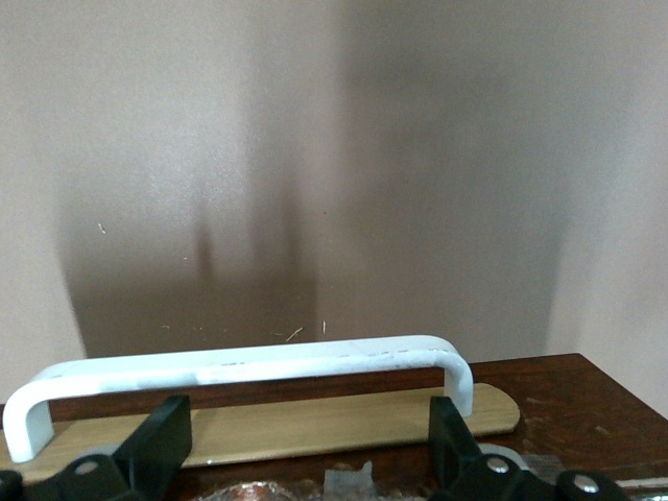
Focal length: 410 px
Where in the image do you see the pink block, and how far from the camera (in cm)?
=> There isn't a pink block in this view.
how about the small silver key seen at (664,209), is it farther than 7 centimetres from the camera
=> I can't find the small silver key in this picture.
What depth would a depth sensor at the camera report for the spot at (581,431)?
=> I'd say 16.8 centimetres.
What's the depth to the spot at (192,204)?
=> Somewhere near 26.5 centimetres.
How much distance separates the camera from the handle seen at (240,365)?
=> The handle seen at (240,365) sits about 14.1 centimetres away.
